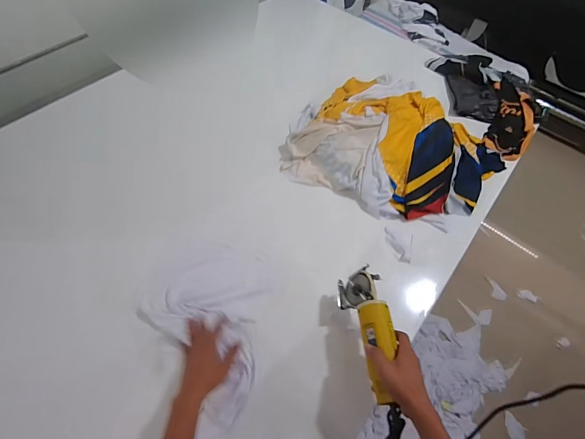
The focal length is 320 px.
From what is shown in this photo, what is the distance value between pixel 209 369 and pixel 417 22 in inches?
64.59

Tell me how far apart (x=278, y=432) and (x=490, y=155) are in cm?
97.7

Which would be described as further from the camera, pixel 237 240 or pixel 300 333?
pixel 237 240

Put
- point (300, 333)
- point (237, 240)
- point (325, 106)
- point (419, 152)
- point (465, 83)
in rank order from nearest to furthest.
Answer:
1. point (300, 333)
2. point (237, 240)
3. point (419, 152)
4. point (325, 106)
5. point (465, 83)

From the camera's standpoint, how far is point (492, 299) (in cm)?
169.1

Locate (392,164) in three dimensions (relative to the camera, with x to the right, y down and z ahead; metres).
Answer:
(0.271, -0.148, 0.853)

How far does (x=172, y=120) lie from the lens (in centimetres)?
148.4

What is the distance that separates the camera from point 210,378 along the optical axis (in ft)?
1.92

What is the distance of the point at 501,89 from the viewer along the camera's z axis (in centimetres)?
114.3

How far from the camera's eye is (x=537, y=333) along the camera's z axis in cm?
161.5

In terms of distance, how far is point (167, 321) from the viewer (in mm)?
671

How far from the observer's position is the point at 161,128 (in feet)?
4.63

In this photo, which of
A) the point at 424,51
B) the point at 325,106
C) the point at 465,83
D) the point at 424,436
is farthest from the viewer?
the point at 424,51

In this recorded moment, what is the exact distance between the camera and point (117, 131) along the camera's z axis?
1.23 metres

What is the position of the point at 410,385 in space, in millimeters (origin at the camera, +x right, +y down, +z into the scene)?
(189, 265, 503)

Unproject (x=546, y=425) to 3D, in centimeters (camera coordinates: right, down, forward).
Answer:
(111.2, 90.3, 136.7)

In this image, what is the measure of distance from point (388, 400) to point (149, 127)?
1.31 metres

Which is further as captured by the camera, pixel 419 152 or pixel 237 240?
pixel 419 152

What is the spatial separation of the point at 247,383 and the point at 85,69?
159.2cm

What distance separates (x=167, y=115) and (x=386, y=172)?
1.08m

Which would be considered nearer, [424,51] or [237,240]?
[237,240]

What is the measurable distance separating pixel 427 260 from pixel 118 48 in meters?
1.76

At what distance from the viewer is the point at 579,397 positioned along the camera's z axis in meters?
1.40
